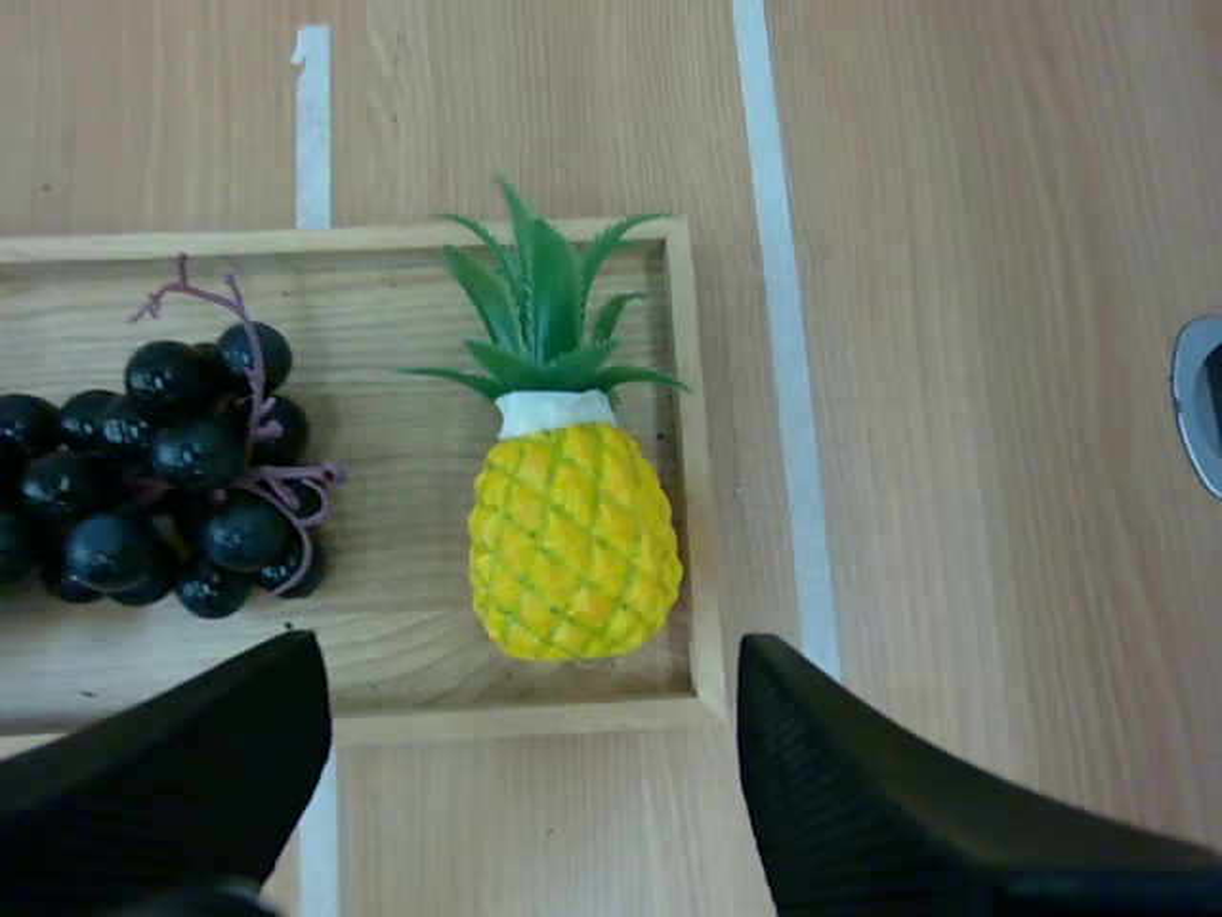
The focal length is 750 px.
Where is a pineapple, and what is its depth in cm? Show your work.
Pixel: (575, 545)
Edge pixels: (520, 196), (582, 658)
Size in the image = √((582 - 520)² + (658 - 196)²) = 466 px
Actual size ≈ 12.4 cm
Distance from the camera = focal length · actual size / size in the image = 750 · 12.4 / 466 = 20.0 cm
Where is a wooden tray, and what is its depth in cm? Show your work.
Pixel: (367, 304)
Edge pixels: (347, 230), (363, 742)
Size in the image = √((363 - 347)² + (742 - 230)²) = 512 px
Actual size ≈ 15.8 cm
Distance from the camera = focal length · actual size / size in the image = 750 · 15.8 / 512 = 23.1 cm
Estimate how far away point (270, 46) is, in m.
0.271
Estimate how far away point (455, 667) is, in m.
0.234
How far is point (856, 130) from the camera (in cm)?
27.2
